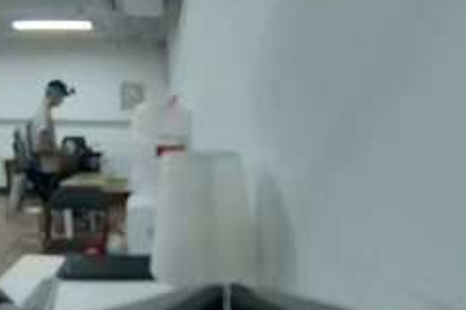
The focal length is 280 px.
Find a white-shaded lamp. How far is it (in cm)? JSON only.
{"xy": [204, 210], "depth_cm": 35.0}
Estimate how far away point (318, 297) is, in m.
0.259
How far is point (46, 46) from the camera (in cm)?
487.5
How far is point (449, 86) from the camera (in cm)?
13.2
